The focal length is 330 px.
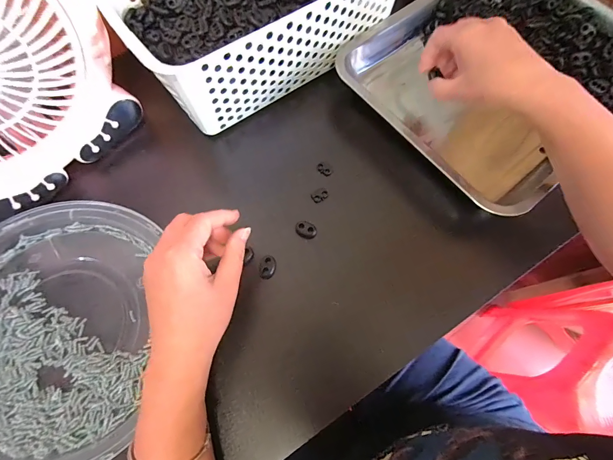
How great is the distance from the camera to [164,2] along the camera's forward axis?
39.7 centimetres

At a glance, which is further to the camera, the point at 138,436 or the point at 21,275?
the point at 21,275

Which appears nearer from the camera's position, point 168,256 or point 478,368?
point 168,256

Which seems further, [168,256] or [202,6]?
[202,6]

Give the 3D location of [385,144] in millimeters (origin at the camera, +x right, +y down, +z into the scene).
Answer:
(103, -111, 425)

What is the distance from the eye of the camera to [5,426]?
27.9 centimetres

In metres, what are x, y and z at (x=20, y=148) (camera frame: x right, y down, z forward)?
(-0.285, -0.081, 0.325)

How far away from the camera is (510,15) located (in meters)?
0.45

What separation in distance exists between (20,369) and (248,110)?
0.34 meters

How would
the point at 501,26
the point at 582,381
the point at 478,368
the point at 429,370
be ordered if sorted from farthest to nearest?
the point at 582,381, the point at 478,368, the point at 429,370, the point at 501,26

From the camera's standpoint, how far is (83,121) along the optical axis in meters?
0.35

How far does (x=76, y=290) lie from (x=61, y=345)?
0.05 meters

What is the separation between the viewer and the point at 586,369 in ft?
1.97

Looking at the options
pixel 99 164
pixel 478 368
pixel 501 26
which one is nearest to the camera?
pixel 501 26

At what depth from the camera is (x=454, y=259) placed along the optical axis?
1.413 feet

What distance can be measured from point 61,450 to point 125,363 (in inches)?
3.10

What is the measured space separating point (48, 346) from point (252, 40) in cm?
33.9

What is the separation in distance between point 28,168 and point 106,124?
0.09m

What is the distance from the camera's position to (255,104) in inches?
15.07

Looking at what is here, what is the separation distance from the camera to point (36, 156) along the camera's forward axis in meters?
0.34

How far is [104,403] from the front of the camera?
0.28 m

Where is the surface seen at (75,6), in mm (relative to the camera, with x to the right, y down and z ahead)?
(-212, -205, 299)

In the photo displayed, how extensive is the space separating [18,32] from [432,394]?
0.56 m
